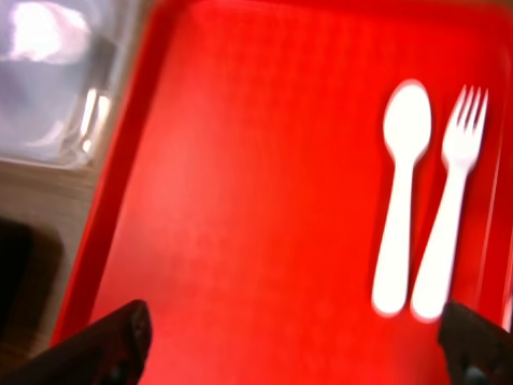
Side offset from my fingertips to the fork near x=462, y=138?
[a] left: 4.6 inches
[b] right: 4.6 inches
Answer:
b
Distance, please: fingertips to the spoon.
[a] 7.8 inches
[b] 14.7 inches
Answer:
a
